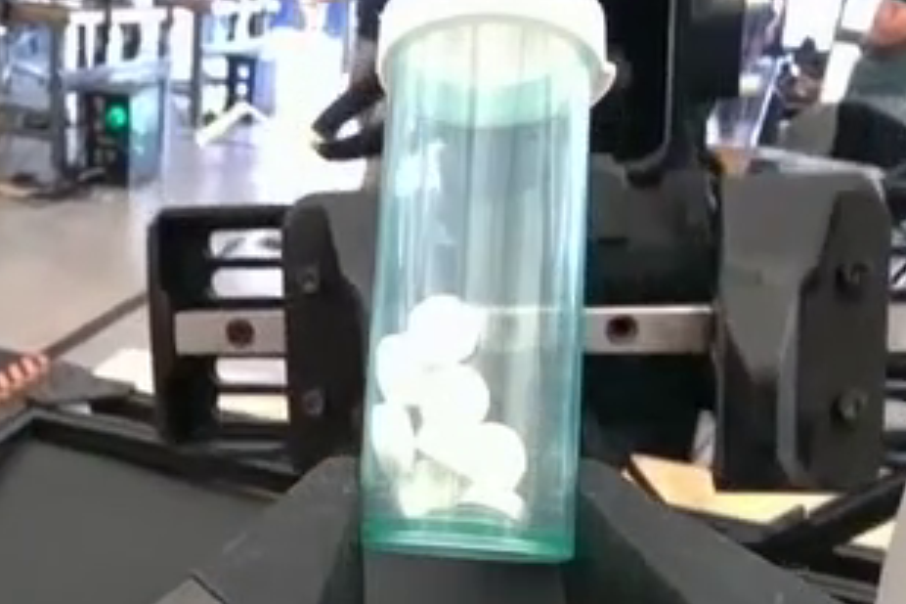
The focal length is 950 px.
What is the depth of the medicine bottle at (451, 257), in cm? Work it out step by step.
Physical size ≈ 2.2 cm
Opposite edges: (376, 254), (581, 263)
Size in the image = sqrt((581 - 376)^2 + (263 - 254)^2) = 205 px
Distance = focal length * physical size / size in the image = 950 * 2.2 / 205 = 10.2 cm
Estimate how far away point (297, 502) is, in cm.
9.5
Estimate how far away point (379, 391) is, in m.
0.102
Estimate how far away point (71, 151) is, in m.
4.618
